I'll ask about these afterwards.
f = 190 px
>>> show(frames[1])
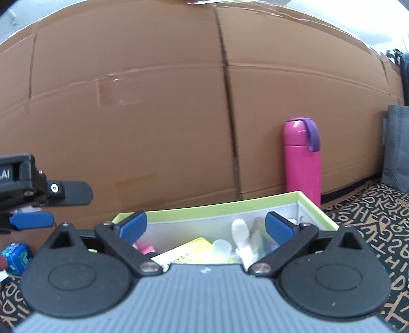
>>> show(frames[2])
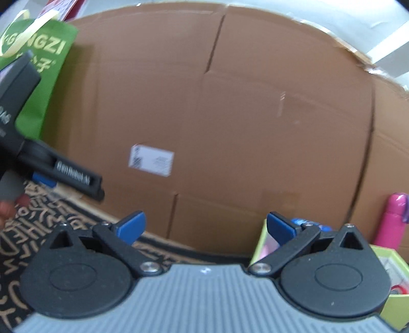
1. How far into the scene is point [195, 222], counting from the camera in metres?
0.348
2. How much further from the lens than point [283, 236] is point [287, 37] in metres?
0.171
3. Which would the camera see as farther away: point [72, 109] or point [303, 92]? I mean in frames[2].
point [72, 109]
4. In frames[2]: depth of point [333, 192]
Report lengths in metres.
0.305
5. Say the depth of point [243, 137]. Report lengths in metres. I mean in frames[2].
0.314
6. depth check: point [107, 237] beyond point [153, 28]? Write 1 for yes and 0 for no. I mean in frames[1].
0
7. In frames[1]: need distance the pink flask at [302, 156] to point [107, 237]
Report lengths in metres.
0.324
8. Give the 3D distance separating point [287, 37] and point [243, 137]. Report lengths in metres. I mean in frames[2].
0.222
